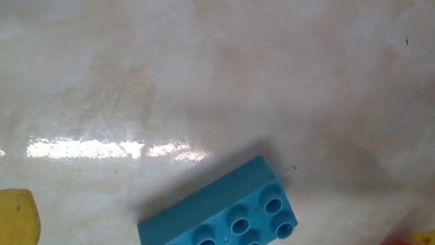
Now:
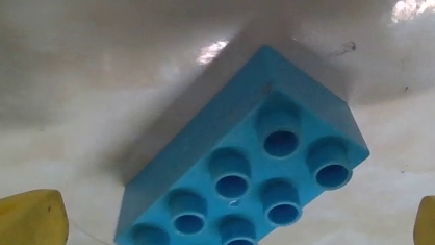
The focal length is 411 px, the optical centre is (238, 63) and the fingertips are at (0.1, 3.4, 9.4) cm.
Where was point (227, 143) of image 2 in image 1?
[242, 201]
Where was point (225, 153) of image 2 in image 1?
[237, 207]
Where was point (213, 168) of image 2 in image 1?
[231, 214]
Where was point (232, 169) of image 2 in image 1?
[244, 216]
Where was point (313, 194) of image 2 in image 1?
[270, 239]
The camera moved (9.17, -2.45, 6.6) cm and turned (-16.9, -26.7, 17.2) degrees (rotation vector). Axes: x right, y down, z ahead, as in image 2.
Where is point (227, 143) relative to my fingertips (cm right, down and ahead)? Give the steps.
Match in image 1: (242, 201)
Lens distortion: small
Without the rotation = (242, 201) rotated by (16.9, 26.7, -17.2) degrees = (470, 46)
Disparity in x = 470 - 227 = 243 px
Pixels from centre = 470 - 238 = 232 px
Depth = (focal length × move right - pixels from centre × move ahead) / disparity = (411 × 9.17 - 232 × 6.6) / 243 = (3768.87 - 1531.2) / 243 = 2237.67 / 243 = 9.2 cm
Right of the camera = (x - centre x) × depth / focal length = (227 - 238) × 9.2 / 411 = -0.2 cm
Down from the camera = (y - centre y) × depth / focal length = (143 - 63) × 9.2 / 411 = 1.8 cm
Offset = (right, down, depth) - fingertips = (-0.2, 1.8, 9.2) - (0.1, 3.4, 9.4) = (-0.3, -1.6, -0.2) cm
Between the fingers? maybe
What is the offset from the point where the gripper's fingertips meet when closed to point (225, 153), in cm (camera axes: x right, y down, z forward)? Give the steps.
Match in image 1: (237, 207)
Lens distortion: small
Without the rotation = (237, 207) rotated by (16.9, 26.7, -17.2) degrees = (465, 53)
Disparity in x = 465 - 225 = 240 px
Pixels from centre = 465 - 238 = 227 px
Depth = (focal length × move right - pixels from centre × move ahead) / disparity = (411 × 9.17 - 227 × 6.6) / 240 = (3768.87 - 1498.2) / 240 = 2270.67 / 240 = 9.5 cm
Right of the camera = (x - centre x) × depth / focal length = (225 - 238) × 9.5 / 411 = -0.3 cm
Down from the camera = (y - centre y) × depth / focal length = (153 - 63) × 9.5 / 411 = 2.1 cm
Offset = (right, down, depth) - fingertips = (-0.3, 2.1, 9.5) - (0.1, 3.4, 9.4) = (-0.4, -1.3, 0.1) cm
Between the fingers? maybe
